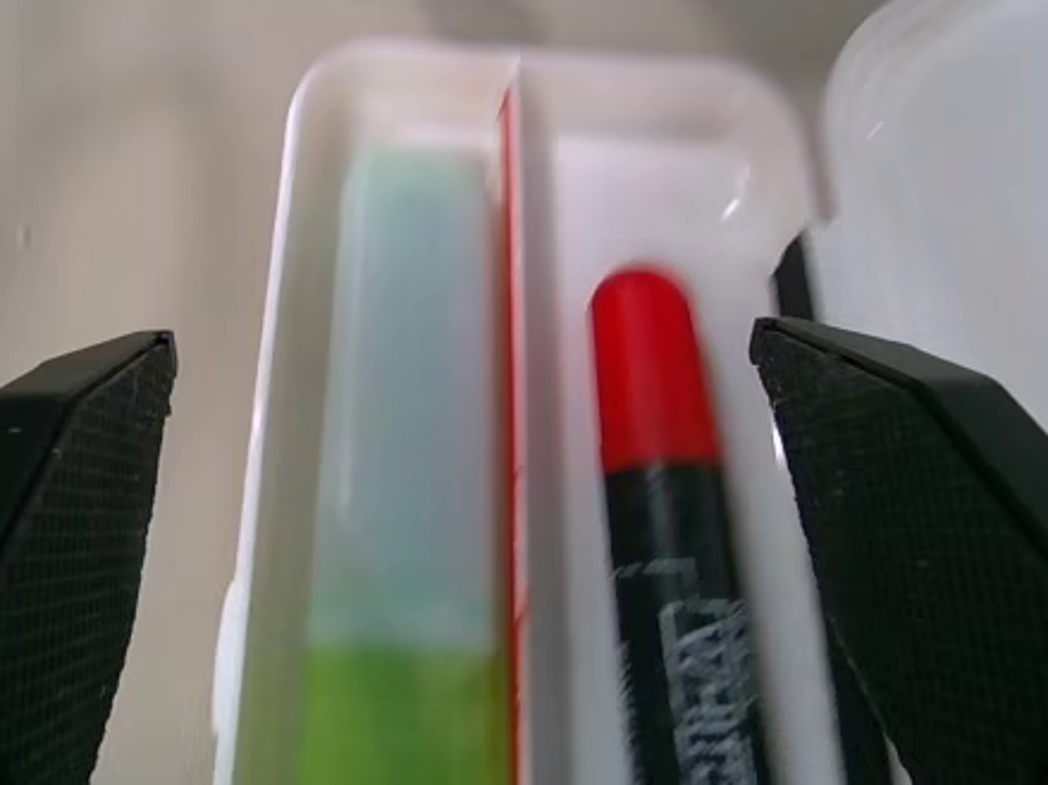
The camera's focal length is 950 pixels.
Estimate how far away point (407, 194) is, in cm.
17.3
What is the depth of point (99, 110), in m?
0.181
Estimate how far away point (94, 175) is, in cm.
17.6
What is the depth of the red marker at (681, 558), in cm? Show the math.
True size ≈ 1.8 cm
Endpoints: (612, 566), (729, 553)
Size in pixels = √((729 − 612)² + (566 − 553)²) = 118 px
Distance from the camera = focal length × true size / size in pixels = 950 × 1.8 / 118 = 14.5 cm
